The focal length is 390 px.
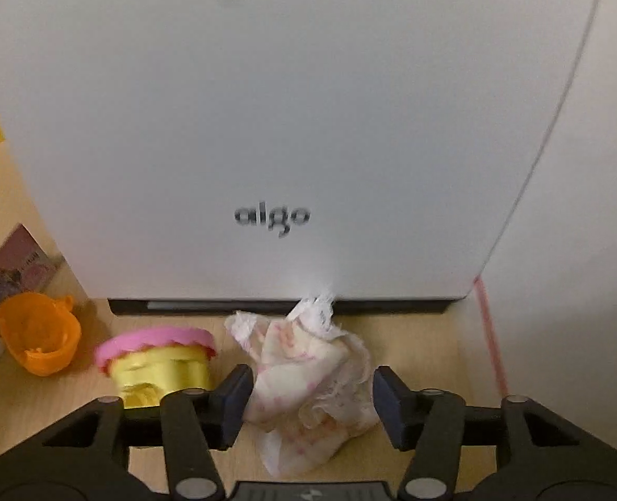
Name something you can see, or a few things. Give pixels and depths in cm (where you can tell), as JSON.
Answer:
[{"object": "white computer case", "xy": [255, 113]}, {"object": "crumpled white-and-pink wrapper", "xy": [307, 379], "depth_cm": 16.1}, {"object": "orange cup", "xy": [41, 340], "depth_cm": 17.8}, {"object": "pink lid", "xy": [160, 338]}]

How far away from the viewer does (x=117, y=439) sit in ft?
0.221

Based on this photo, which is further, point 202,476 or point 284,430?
point 284,430

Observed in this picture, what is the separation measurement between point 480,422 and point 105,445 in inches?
3.33

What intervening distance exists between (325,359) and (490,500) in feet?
0.402

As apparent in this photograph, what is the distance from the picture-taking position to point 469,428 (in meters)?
0.081

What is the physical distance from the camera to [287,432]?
6.03 inches

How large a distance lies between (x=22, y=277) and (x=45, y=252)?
0.037 m

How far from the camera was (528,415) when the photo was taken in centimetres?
7.5

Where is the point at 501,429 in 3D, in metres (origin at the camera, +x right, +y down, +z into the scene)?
(0.045, 0.040, 0.075)

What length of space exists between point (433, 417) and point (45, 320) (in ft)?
0.685

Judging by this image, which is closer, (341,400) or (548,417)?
(548,417)

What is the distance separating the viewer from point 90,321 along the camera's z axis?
0.203 meters

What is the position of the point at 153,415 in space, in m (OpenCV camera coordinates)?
(-0.038, 0.039, 0.083)

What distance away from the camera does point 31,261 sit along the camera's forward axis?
0.210 meters

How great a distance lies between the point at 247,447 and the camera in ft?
0.516

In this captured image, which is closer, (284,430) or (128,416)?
(128,416)

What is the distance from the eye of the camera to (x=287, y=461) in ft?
0.485
